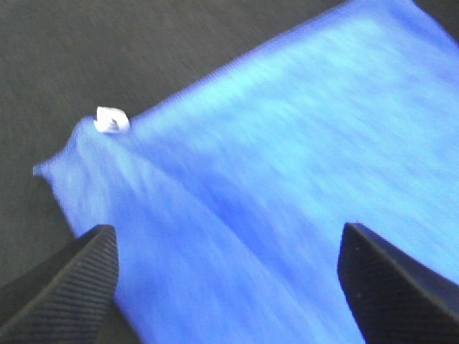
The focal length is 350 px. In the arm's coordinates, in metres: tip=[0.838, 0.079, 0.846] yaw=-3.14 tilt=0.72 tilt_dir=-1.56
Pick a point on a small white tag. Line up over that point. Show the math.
Small white tag: at (111, 119)
Going straight down, the gripper lands at: (224, 267)
Gap right in the image ≈ -0.079 m
Gap up in the image ≈ 0.095 m
Image right, in the arm's axes = (cos(yaw), sin(yaw)) = (cos(-3.14), sin(-3.14)) = (-1.000, -0.002)
Image up, in the arm's axes = (-sin(yaw), cos(yaw)) = (0.002, -1.000)
Move = gap right × image right + gap up × image up = -0.079 × (-1.000, -0.002) + 0.095 × (0.002, -1.000) = (0.079, -0.095) m
Target = tip + move = (0.838, 0.079) + (0.079, -0.095) = (0.917, -0.016) m
Distance to move = √(0.079² + (-0.095)²) = 0.124 m
Lined up already (within 0.02 m)? 0.124 ≥ 0.02, so no
